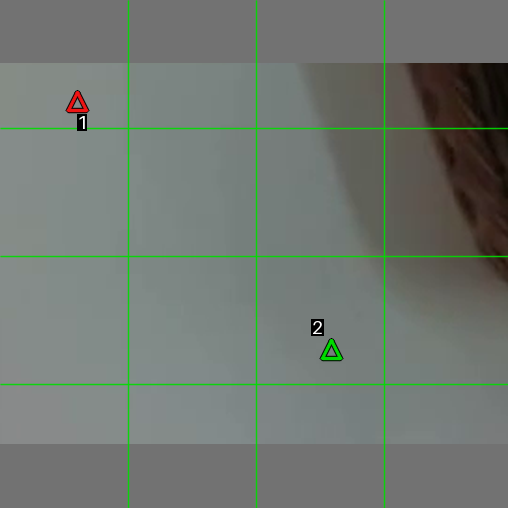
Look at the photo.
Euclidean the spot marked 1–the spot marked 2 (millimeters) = 136
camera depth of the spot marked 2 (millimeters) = 423
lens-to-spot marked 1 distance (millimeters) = 440
